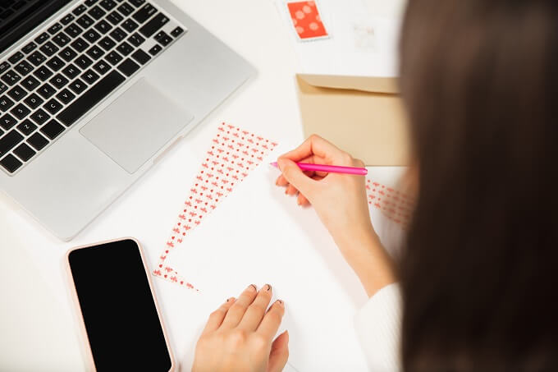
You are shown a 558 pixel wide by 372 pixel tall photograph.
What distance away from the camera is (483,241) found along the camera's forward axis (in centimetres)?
33

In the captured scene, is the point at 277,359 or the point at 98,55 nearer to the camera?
the point at 277,359

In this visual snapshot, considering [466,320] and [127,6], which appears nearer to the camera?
[466,320]

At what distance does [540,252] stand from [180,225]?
42 cm

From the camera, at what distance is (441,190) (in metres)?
0.33

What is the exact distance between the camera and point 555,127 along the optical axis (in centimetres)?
30

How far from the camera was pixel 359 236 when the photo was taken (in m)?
0.62

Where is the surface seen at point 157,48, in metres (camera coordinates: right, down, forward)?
(-0.16, -0.19, 0.70)

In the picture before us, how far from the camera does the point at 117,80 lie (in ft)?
2.23

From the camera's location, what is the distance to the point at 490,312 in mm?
357

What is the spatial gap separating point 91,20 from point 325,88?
1.07 feet

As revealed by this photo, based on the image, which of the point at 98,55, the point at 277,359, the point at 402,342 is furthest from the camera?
the point at 98,55

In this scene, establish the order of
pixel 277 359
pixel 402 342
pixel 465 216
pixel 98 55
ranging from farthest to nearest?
pixel 98 55, pixel 277 359, pixel 402 342, pixel 465 216

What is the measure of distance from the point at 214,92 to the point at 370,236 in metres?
0.28

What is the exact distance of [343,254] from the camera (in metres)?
0.63

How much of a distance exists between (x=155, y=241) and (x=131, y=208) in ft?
0.17

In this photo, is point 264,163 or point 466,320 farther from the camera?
point 264,163

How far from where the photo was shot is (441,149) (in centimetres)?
33

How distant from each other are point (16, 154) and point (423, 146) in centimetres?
49

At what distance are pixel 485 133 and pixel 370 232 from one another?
13.2 inches

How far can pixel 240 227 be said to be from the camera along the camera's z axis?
25.1 inches

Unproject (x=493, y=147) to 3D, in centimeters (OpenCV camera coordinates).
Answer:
(13, -2, 31)

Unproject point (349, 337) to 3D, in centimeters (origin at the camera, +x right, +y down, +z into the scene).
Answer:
(8, 17, 59)
